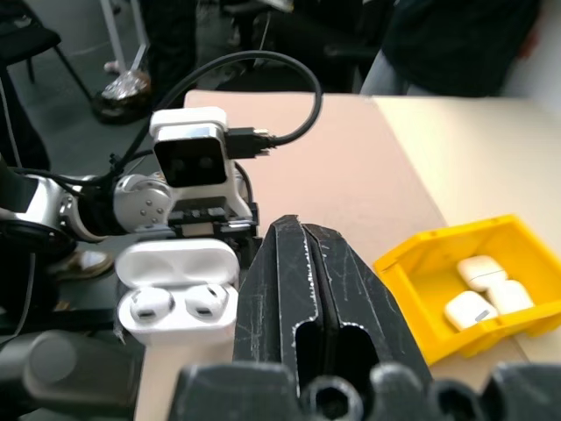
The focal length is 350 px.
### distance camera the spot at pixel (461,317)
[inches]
13.5 in

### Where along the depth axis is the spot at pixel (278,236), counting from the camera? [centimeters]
7.7 cm

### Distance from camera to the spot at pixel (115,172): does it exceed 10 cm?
yes

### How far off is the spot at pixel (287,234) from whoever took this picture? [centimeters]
7.7 cm

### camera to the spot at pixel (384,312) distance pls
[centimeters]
6.3 cm

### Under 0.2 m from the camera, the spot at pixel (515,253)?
no

